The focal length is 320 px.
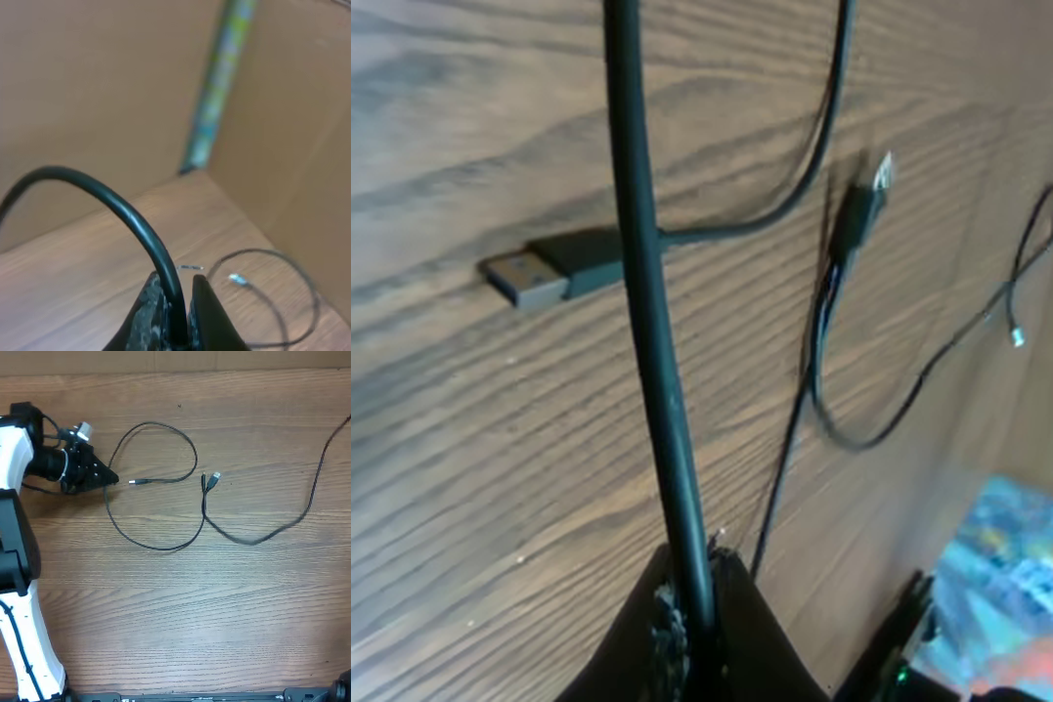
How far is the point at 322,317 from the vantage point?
1.813 ft

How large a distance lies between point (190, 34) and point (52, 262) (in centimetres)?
44.8

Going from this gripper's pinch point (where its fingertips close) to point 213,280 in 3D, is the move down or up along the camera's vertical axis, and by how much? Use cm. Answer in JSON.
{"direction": "down", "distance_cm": 15.7}

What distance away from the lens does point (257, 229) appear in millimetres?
665

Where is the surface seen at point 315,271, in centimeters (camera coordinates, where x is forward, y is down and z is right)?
(59.1, 18.3, 26.7)

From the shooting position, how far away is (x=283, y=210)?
59.9cm

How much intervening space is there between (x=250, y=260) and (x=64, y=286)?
1.129 feet

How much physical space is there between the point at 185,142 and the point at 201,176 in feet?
0.35

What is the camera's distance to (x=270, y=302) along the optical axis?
0.56 metres

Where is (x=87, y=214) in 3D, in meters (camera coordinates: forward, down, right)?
(0.636, 0.077, -0.175)

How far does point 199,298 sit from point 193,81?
1.726 feet

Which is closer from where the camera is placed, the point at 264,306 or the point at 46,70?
the point at 46,70

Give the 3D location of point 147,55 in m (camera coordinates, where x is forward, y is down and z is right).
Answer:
(0.463, -0.176, -0.040)

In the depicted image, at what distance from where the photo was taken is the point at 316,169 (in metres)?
0.50

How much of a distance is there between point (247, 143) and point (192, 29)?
0.788 ft

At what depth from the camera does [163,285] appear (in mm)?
80

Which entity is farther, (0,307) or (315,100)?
(0,307)

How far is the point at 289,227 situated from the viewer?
0.60 metres

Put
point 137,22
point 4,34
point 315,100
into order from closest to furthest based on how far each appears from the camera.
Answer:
point 4,34
point 137,22
point 315,100

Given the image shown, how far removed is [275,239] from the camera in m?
0.65

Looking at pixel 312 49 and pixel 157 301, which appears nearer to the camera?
pixel 157 301

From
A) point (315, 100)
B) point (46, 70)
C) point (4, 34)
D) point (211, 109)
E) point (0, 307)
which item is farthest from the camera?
point (211, 109)

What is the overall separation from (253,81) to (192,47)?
12.4 centimetres

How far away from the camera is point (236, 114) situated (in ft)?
2.00

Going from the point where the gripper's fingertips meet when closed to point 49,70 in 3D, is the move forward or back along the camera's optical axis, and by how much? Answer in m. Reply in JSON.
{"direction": "forward", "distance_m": 0.300}

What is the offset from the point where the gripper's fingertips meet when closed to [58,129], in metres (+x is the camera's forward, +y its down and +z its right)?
(0.368, -0.101, -0.173)

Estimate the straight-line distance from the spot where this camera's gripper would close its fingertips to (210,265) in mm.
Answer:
524
